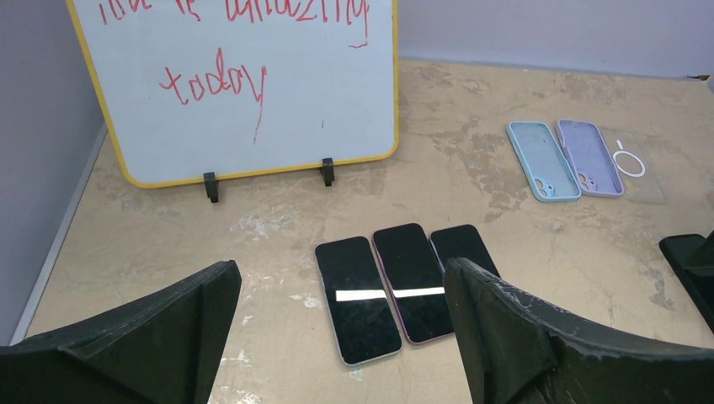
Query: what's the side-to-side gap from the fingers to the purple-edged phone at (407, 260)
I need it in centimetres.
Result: 6.4 right
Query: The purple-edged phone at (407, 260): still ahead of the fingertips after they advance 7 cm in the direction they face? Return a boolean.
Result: True
